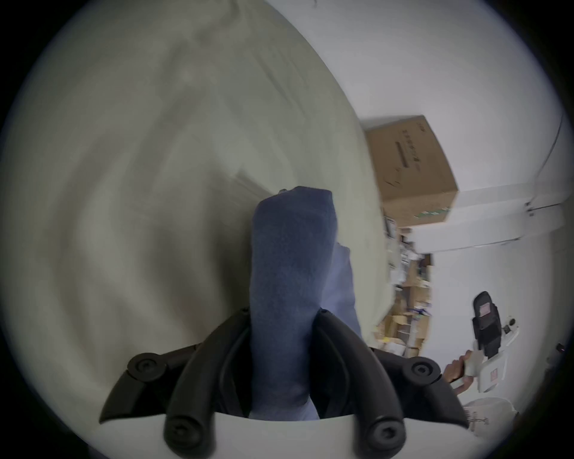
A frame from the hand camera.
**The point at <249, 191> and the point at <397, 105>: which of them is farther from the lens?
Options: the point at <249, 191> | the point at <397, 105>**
the point at <397, 105>

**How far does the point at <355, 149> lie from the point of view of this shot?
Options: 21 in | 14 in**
21 in

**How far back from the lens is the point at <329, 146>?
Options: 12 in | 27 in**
12 in

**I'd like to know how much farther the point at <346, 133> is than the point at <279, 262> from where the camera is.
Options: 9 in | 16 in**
16 in

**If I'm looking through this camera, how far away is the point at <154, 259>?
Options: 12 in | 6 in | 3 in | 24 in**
3 in

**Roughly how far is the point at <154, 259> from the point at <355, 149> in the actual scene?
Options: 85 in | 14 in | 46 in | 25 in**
25 in

